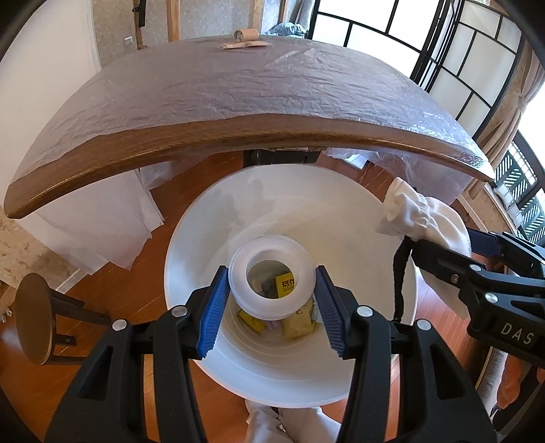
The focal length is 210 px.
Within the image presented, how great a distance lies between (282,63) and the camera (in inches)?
8.17

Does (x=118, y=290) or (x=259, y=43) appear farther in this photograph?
(x=118, y=290)

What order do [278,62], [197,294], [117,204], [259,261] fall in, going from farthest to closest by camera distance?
[117,204], [278,62], [259,261], [197,294]

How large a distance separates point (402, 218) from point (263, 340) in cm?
34.6

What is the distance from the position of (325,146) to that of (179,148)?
3.90 inches

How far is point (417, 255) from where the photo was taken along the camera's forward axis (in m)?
0.103

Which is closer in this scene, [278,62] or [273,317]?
[273,317]

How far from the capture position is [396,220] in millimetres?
100

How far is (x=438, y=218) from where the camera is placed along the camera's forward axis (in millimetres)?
101

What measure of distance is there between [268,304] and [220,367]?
0.100 meters

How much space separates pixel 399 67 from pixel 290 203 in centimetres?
122.2

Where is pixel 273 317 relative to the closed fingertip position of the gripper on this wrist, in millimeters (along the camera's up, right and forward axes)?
(-14, 2, -29)

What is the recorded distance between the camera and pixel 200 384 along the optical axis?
0.636 meters

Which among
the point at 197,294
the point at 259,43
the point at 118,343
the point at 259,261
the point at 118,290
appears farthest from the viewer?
the point at 118,290

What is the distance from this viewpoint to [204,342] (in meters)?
0.066

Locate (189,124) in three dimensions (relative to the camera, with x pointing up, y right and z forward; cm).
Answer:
(6.5, -5.4, 12.1)

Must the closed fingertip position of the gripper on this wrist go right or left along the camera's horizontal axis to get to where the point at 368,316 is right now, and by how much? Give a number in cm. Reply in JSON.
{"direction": "right", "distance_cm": 3.7}

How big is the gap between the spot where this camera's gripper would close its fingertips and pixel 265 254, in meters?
0.019

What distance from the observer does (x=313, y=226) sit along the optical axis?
31.0 cm

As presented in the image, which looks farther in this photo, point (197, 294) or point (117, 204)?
point (117, 204)

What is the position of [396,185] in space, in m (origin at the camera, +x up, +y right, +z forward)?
(0.024, 0.078, 0.113)

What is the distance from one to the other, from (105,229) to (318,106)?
17.84 inches

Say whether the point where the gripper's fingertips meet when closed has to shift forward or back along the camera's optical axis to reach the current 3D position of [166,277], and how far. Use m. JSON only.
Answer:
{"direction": "forward", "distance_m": 0.035}

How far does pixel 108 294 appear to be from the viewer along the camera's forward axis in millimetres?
750

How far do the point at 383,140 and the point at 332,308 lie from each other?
135 millimetres

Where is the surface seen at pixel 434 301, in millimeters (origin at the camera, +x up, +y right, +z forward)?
(-478, 1007, 928)

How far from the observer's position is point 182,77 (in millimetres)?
167
